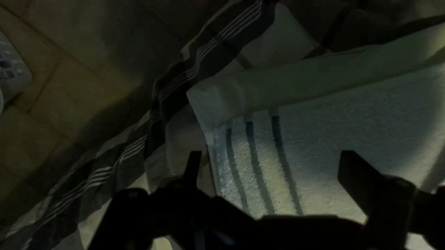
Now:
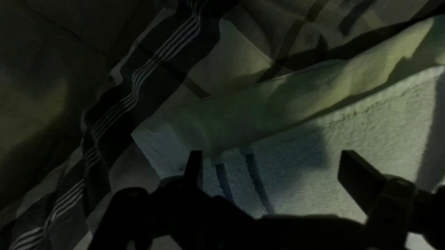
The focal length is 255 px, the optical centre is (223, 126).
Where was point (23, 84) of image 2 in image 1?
[115, 58]
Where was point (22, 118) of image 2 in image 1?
[110, 87]
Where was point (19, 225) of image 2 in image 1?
[97, 163]
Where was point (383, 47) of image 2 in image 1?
[426, 32]
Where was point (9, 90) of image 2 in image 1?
[105, 62]
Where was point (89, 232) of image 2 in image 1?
[145, 173]
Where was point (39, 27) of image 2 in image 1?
[133, 12]
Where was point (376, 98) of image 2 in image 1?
[404, 79]
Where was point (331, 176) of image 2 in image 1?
[346, 144]
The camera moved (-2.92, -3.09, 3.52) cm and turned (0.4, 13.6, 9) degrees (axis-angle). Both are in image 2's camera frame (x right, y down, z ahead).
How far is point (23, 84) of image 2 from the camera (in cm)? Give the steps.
In image 1: (115, 58)
Lens distortion: small
Without the rotation = (115, 58) rotated by (-0.4, -13.6, -9) degrees = (23, 75)
Parallax in y = 75 - 84 = -9 px, too small to triangulate
Depth by eye ≈ 74.7 cm
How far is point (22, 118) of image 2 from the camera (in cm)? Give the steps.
In image 1: (110, 87)
Lens distortion: small
Without the rotation = (110, 87) rotated by (-0.4, -13.6, -9) degrees = (22, 109)
Parallax in y = 109 - 118 = -9 px, too small to triangulate
Depth by eye ≈ 78.1 cm
